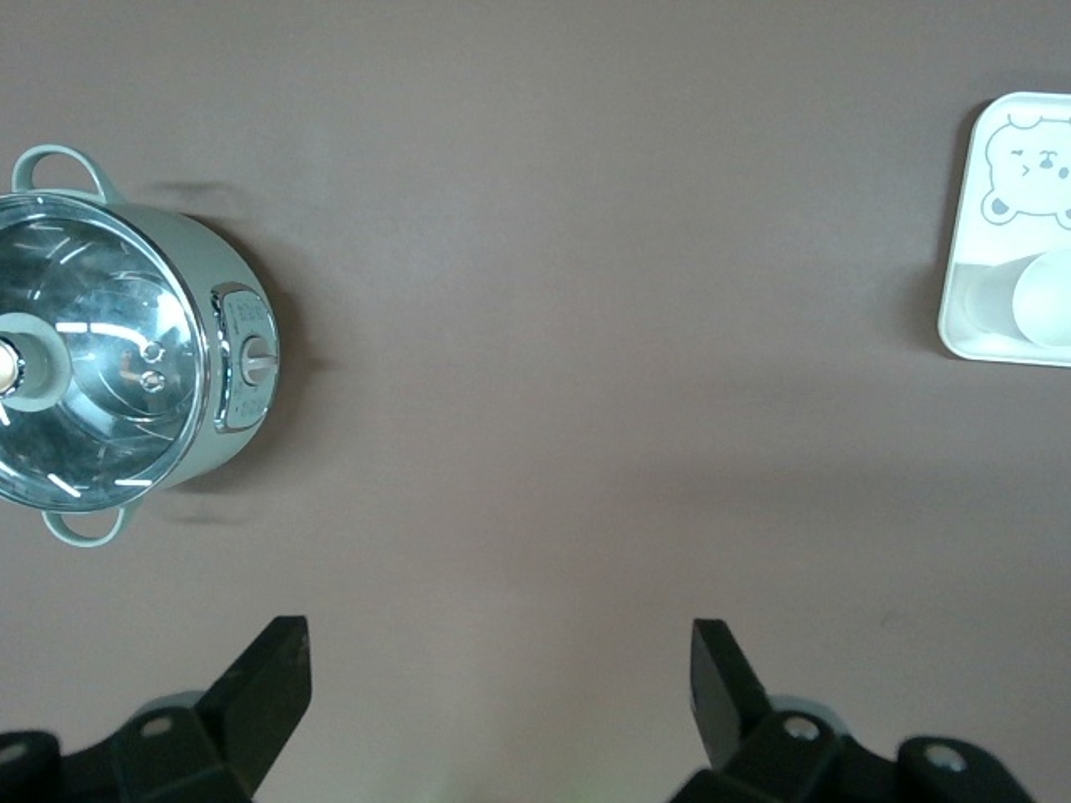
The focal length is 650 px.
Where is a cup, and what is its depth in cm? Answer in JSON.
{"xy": [1045, 301], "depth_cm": 48.3}
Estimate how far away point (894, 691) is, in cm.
63.1
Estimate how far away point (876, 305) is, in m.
0.57
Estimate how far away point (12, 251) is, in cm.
49.2
